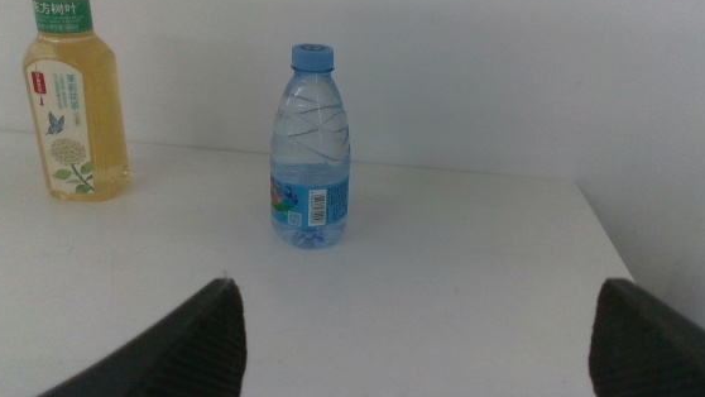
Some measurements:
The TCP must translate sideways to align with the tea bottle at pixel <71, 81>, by 0.265 metres left.
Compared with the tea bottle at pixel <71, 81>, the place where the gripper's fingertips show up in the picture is lower.
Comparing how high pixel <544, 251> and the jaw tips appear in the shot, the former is higher.
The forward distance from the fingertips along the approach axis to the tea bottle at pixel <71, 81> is 0.358 metres.
